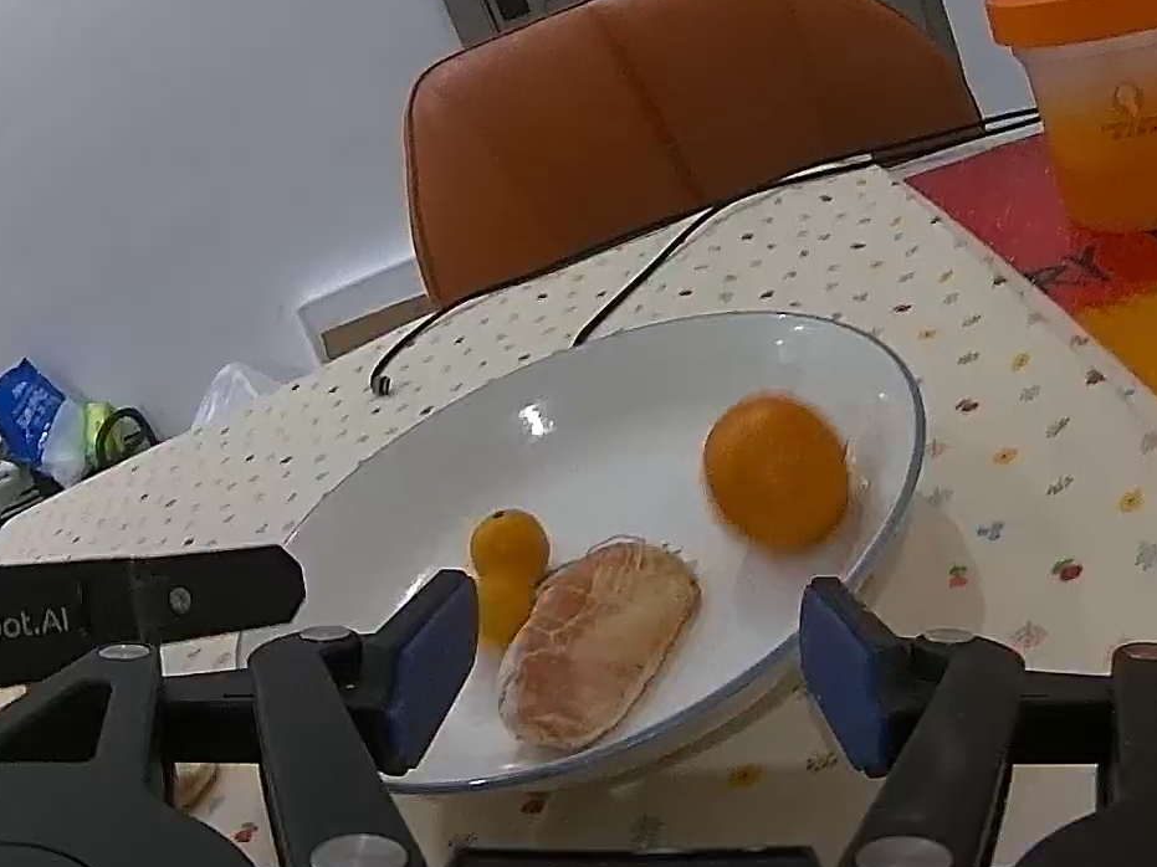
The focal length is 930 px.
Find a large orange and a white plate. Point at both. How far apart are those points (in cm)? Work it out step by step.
Large orange: pixel (781, 471), depth ≈ 23.2 cm
White plate: pixel (892, 385), depth ≈ 24.3 cm
Gap across the image ≈ 3.9 cm
Depth gap = 24.3 - 23.2 = 1.1 cm
Total distance = √(gap across the image² + depth gap²) = √(3.9² + 1.1²) = 4.1 cm
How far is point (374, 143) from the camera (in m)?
1.703
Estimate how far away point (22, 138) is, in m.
1.630
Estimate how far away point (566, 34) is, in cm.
74.1
